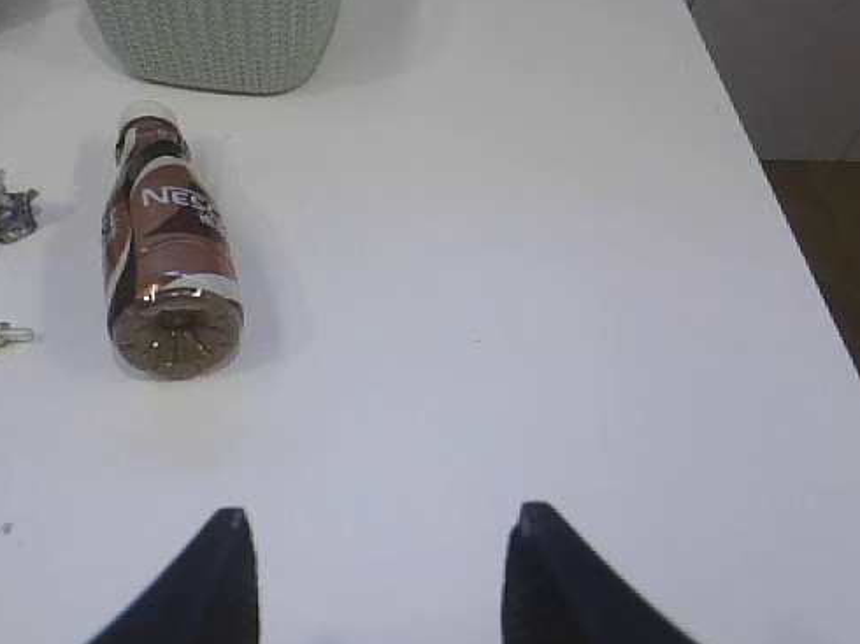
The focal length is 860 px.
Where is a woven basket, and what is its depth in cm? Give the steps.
Location: (211, 41)
Endpoints: (99, 28), (334, 28)
Apparent size = 334 − 99 = 235 px
Real size ≈ 13.9 cm
Distance from the camera = focal length × real size ÷ apparent size = 860 × 13.9 ÷ 235 = 50.9 cm
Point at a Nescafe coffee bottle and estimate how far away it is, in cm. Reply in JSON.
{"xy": [172, 251], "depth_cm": 36.9}
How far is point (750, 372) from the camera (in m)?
0.425
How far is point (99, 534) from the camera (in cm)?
35.1
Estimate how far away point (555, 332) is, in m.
0.433
